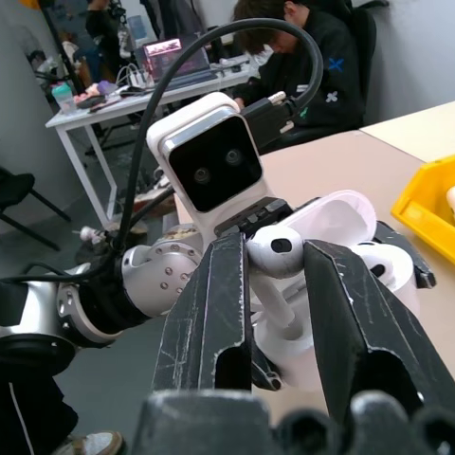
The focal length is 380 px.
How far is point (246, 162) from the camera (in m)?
0.18
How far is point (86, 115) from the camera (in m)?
1.63
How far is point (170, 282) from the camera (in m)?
0.26
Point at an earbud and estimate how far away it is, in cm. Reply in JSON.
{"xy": [275, 248], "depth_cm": 9.8}
